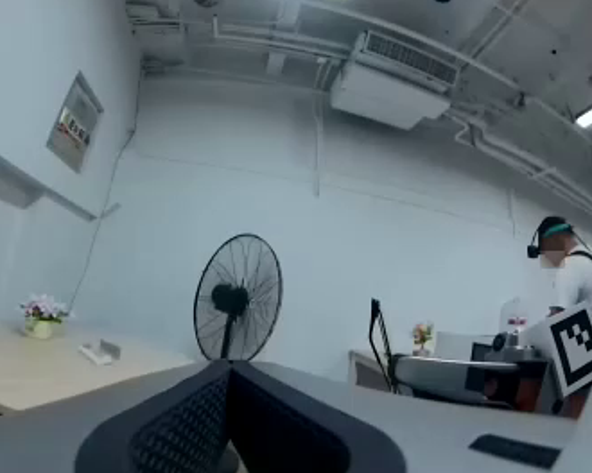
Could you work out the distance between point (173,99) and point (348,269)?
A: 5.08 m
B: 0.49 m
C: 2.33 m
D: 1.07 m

C

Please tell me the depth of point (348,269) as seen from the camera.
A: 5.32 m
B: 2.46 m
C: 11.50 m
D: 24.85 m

B

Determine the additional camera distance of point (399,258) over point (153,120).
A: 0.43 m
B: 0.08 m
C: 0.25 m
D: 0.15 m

A

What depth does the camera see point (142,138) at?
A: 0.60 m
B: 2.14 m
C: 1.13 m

B

